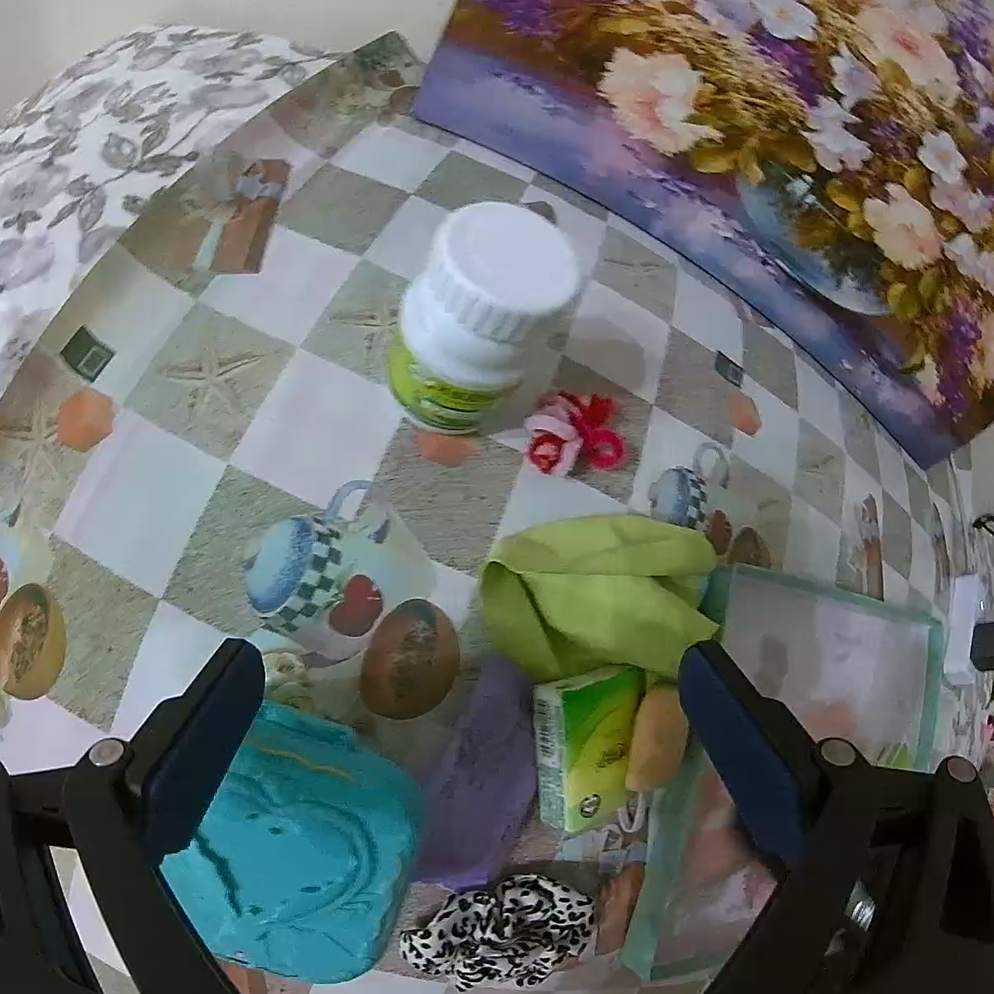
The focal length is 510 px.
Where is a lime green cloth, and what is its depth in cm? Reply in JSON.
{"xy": [579, 595], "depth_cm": 21.0}
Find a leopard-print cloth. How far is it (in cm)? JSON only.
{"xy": [514, 930], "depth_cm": 15.9}
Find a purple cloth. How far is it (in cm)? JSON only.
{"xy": [481, 783], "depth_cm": 17.8}
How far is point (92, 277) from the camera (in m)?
0.182
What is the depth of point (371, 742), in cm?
19.6
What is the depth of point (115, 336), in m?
0.196
